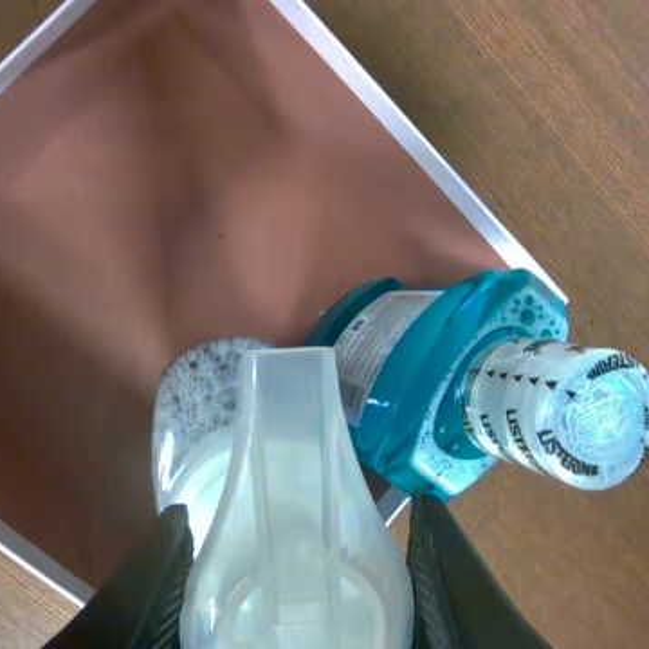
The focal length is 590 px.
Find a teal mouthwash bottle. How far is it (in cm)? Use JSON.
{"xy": [469, 388], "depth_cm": 15.1}
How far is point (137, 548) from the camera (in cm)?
7.6
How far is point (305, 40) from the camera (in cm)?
19.8
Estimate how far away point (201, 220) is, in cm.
27.7
